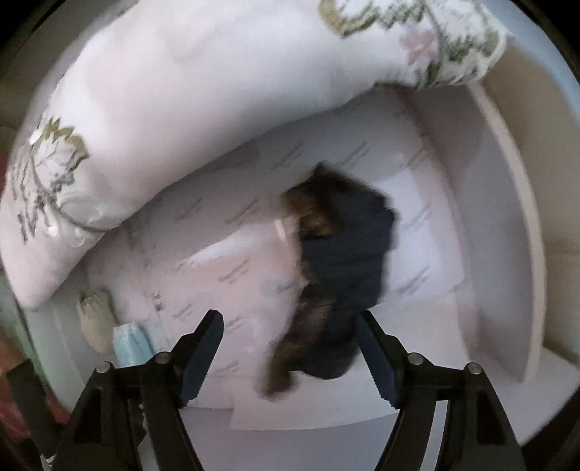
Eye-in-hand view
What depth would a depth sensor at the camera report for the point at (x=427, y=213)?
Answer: Its depth is about 6.5 inches.
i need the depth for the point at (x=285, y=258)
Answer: The point at (x=285, y=258) sits about 7.3 inches away.
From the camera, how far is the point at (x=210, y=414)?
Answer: Its depth is about 7.9 inches.
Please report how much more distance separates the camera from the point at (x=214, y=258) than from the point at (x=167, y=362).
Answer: The gap is 5.2 inches.
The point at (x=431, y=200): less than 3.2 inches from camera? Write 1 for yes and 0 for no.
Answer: 0
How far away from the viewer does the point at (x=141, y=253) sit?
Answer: 8.4 inches or so.
